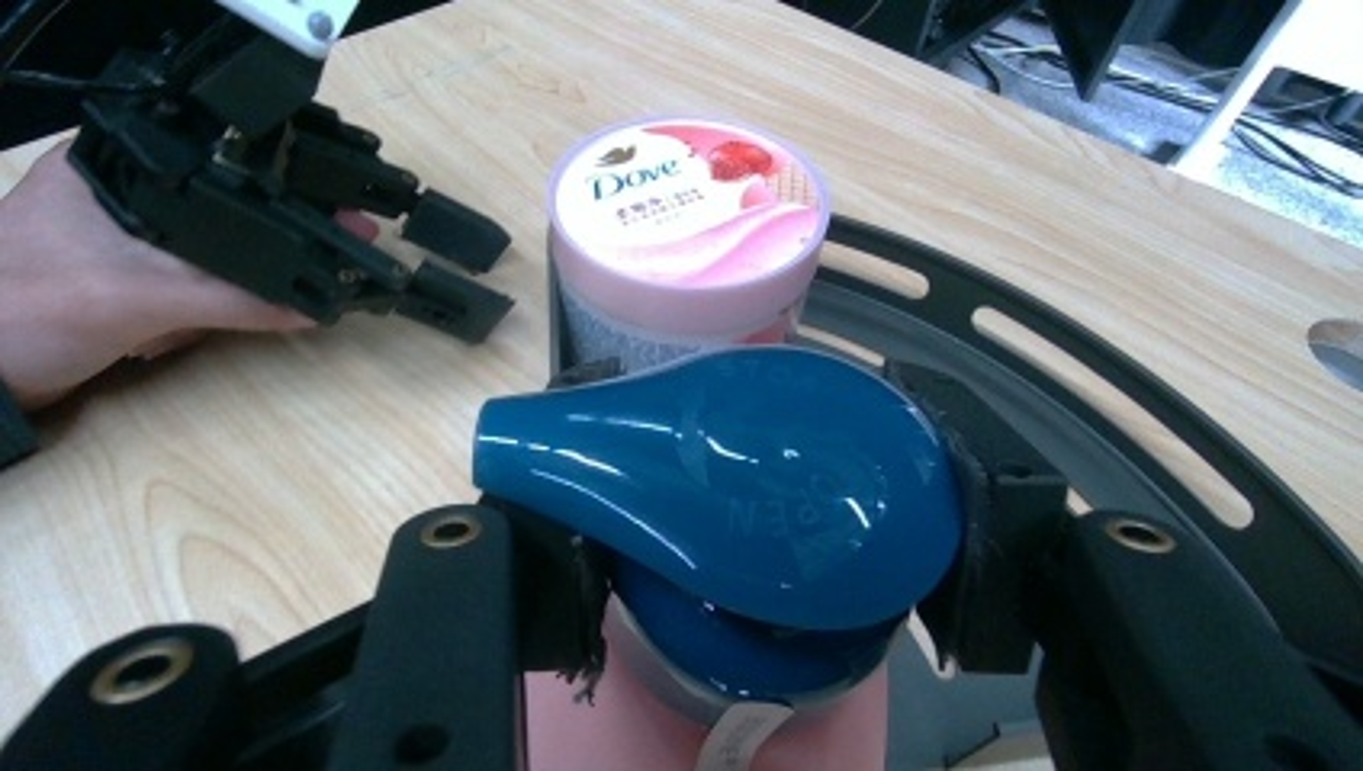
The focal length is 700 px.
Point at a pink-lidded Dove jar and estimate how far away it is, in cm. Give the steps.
Pixel: (689, 200)
Endpoints: (555, 262), (826, 208)
Span in the image = sqrt((826 - 555)**2 + (262 - 208)**2) = 276 px
Physical span ~ 9.2 cm
Depth = focal length * physical span / span in the image = 700 * 9.2 / 276 = 23.3 cm
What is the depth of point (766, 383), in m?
0.082
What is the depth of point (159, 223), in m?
0.204
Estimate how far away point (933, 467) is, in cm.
7.9
